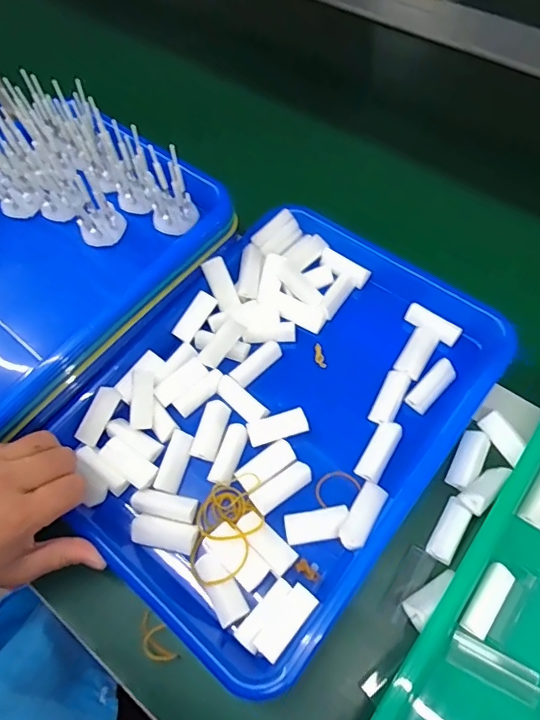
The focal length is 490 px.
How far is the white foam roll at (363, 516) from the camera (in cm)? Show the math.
Endpoints: (378, 485), (346, 549)
True size ≈ 4.9 cm
Apparent size = sqrt((378 - 346)^2 + (549 - 485)^2) = 72 px
Distance from the camera = focal length * true size / apparent size = 490 * 4.9 / 72 = 33.3 cm
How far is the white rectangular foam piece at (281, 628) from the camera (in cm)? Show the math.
Endpoints: (309, 591), (262, 656)
True size ≈ 5.1 cm
Apparent size = sqrt((309 - 262)^2 + (656 - 591)^2) = 80 px
Distance from the camera = focal length * true size / apparent size = 490 * 5.1 / 80 = 31.2 cm
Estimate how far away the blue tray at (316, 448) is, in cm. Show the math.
Endpoints: (395, 256), (153, 611)
True size ≈ 33.8 cm
Apparent size = sqrt((395 - 153)^2 + (611 - 256)^2) = 430 px
Distance from the camera = focal length * true size / apparent size = 490 * 33.8 / 430 = 38.5 cm
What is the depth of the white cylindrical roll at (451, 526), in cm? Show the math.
Endpoints: (462, 504), (434, 559)
True size ≈ 4.4 cm
Apparent size = sqrt((462 - 434)^2 + (559 - 504)^2) = 62 px
Distance from the camera = focal length * true size / apparent size = 490 * 4.4 / 62 = 34.8 cm
